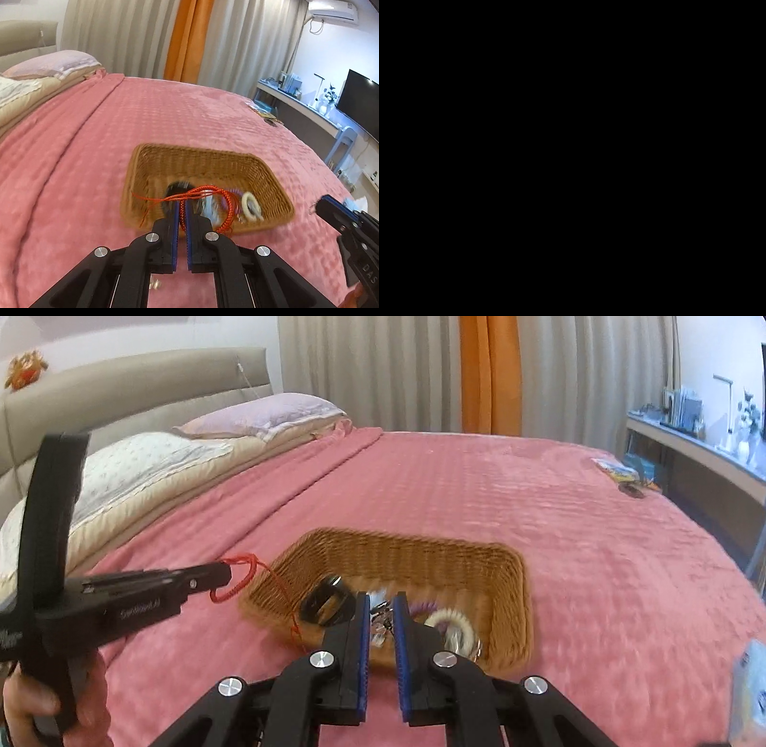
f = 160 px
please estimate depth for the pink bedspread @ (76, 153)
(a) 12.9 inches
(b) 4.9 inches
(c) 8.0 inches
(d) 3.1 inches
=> a
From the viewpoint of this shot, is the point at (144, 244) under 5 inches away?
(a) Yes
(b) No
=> a
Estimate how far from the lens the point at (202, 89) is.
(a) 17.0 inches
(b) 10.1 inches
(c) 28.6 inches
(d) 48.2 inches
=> d
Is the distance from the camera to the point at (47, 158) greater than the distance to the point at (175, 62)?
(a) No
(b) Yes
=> a
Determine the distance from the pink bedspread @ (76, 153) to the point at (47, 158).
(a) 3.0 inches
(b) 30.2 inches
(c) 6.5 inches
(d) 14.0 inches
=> a
